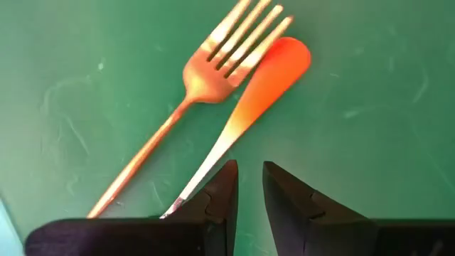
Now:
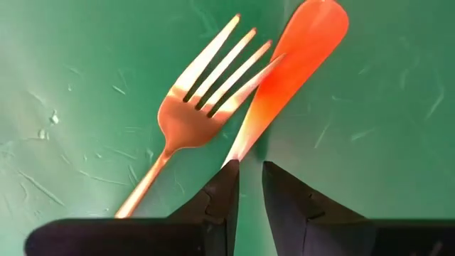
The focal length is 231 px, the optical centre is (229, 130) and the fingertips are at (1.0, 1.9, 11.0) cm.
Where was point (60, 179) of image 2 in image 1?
[91, 124]
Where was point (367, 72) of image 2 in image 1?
[361, 53]
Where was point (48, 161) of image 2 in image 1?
[86, 104]
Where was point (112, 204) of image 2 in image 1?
[126, 155]
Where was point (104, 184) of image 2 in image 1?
[125, 134]
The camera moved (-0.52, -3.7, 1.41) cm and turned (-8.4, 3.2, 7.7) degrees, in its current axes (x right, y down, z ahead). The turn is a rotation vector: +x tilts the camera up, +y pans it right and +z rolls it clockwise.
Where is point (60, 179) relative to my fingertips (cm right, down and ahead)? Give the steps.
Match in image 1: (91, 124)
Lens distortion: small
Corrected for the turn = (91, 124) rotated by (8.4, -3.2, -7.7) degrees = (70, 109)
Disparity in y = 109 − 179 = -70 px
Pixels from centre = 109 − 130 = -21 px
Depth = (focal length × move down − pixels from centre × move ahead) ÷ disparity = (231 × (-3.7) − (-21) × 1.41) ÷ (-70) = (-854.7 − (-29.61)) ÷ (-70) = -825.09 ÷ (-70) = 11.8 cm
Right of the camera = (x − centre x) × depth ÷ focal length = (60 − 229) × 11.8 ÷ 231 = -8.6 cm
Down from the camera = (y − centre y) × depth ÷ focal length = (179 − 130) × 11.8 ÷ 231 = 2.5 cm
From the fingertips = (right, down, depth) − fingertips = (-8.6, 2.5, 11.8) − (1.0, 1.9, 11.0) = (-9.6, 0.6, 0.8) cm
Between the fingers? no
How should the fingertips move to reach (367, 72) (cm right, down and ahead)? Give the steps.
Match in image 1: (361, 53)
Lens distortion: small
Corrected for the turn = (361, 53) rotated by (8.4, -3.2, -7.7) degrees = (339, -1)
Disparity in y = -1 − 72 = -73 px
Pixels from centre = -1 − 130 = -131 px
Depth = (focal length × move down − pixels from centre × move ahead) ÷ disparity = (231 × (-3.7) − (-131) × 1.41) ÷ (-73) = (-854.7 − (-184.71)) ÷ (-73) = -669.99 ÷ (-73) = 9.2 cm
Right of the camera = (x − centre x) × depth ÷ focal length = (367 − 229) × 9.2 ÷ 231 = 5.5 cm
Down from the camera = (y − centre y) × depth ÷ focal length = (72 − 130) × 9.2 ÷ 231 = -2.3 cm
From the fingertips = (right, down, depth) − fingertips = (5.5, -2.3, 9.2) − (1.0, 1.9, 11.0) = (4.5, -4.2, -1.8) cm
Between the fingers? no
